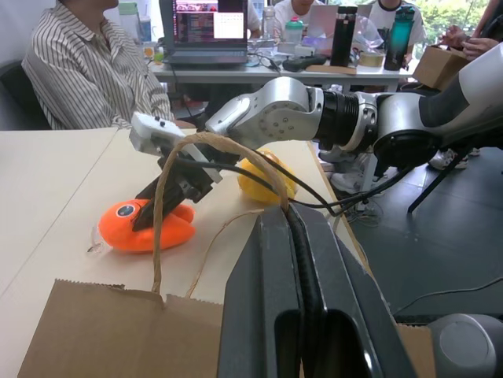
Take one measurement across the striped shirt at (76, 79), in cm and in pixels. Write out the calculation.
True size ≈ 32.3 cm
Endpoints: (38, 99), (138, 49)
Apparent size = √((138 − 38)² + (99 − 49)²) = 112 px
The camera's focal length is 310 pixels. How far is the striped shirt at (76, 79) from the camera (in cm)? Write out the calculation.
Depth = focal length × true size ÷ apparent size = 310 × 32.3 ÷ 112 = 89.4 cm
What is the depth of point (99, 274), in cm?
36.5
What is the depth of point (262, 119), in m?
0.35
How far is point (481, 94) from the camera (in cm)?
28.5
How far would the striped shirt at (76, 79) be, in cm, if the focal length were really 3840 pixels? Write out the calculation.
Depth = focal length × true size ÷ apparent size = 3840 × 32.3 ÷ 112 = 1107.4 cm
